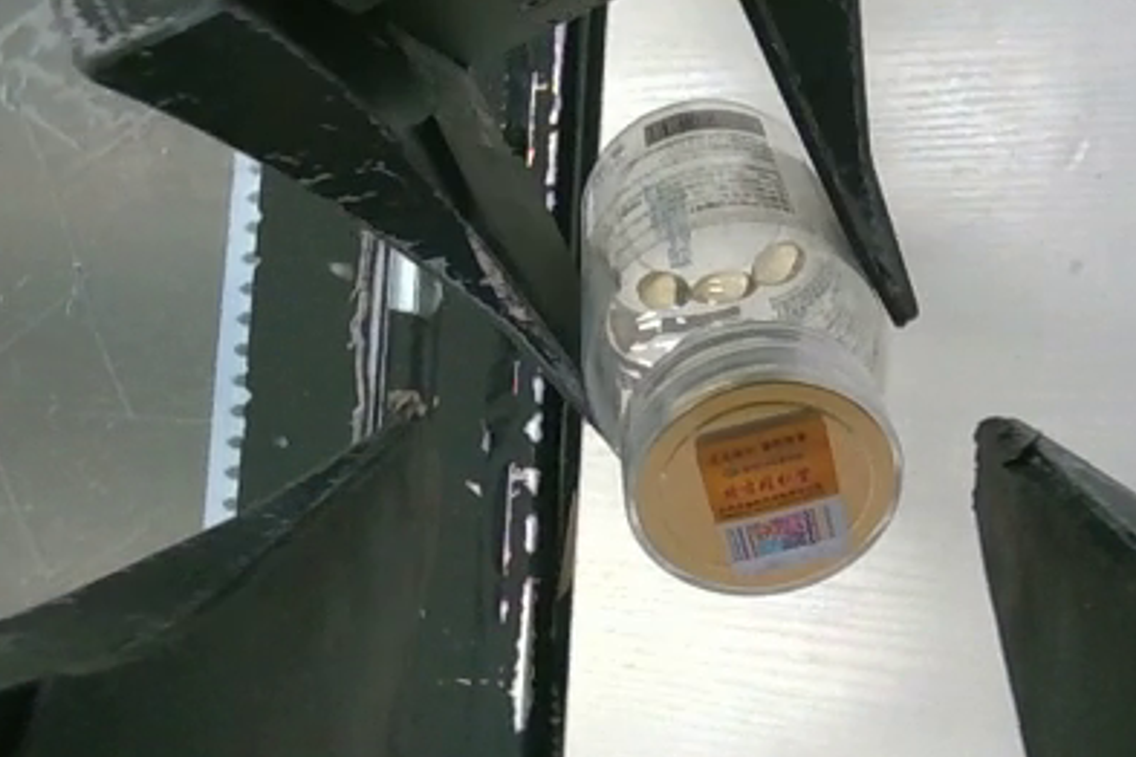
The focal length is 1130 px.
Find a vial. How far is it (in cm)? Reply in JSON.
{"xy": [735, 325], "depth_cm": 16.0}
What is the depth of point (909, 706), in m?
0.33
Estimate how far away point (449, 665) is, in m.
0.36
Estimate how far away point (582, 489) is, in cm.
36.0
